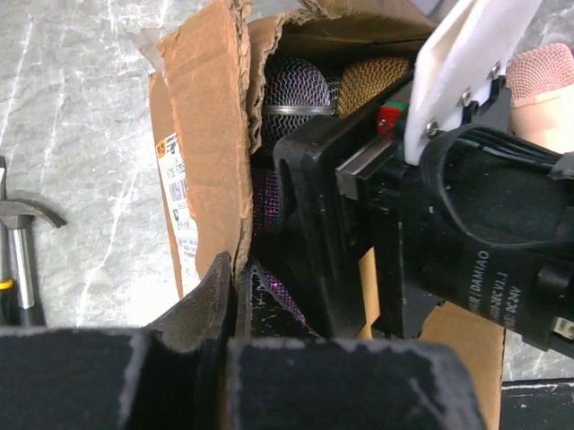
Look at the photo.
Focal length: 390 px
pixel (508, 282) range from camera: 11 cm
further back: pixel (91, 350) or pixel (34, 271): pixel (34, 271)
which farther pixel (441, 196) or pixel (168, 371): pixel (441, 196)
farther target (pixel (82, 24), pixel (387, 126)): pixel (82, 24)
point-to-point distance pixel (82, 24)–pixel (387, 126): 27 cm
